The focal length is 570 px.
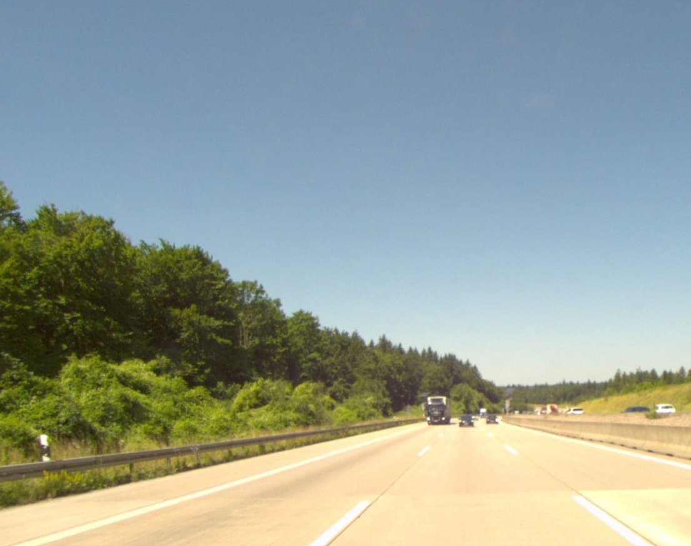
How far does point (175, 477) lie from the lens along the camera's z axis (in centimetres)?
1690

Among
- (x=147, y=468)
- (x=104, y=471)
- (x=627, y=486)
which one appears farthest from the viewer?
(x=147, y=468)

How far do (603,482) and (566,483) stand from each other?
2.65 feet

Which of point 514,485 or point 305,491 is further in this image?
point 305,491

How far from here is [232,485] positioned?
569 inches

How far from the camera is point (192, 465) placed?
1925 cm

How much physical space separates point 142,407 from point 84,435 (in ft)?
35.0

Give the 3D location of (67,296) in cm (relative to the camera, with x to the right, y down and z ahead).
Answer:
(-1969, 238, 4739)

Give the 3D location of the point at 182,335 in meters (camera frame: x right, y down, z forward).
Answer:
(-14.81, 6.28, 57.82)

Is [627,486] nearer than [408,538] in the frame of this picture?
No

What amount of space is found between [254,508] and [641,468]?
9941 millimetres

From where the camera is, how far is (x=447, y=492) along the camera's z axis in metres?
11.3

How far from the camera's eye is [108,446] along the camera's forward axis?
20.6 m

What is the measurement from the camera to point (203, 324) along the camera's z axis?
2194 inches

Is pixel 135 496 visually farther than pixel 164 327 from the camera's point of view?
No

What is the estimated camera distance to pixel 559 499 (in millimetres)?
9163

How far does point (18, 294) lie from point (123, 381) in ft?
47.0

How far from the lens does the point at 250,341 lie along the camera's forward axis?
72.4 meters

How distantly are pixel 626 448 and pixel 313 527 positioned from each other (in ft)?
55.4

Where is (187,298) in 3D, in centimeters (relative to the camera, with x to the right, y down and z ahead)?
(-1561, 318, 6449)

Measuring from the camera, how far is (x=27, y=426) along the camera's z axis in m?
17.6

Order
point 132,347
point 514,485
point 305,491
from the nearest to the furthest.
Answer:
point 514,485, point 305,491, point 132,347

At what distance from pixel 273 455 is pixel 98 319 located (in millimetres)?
29235
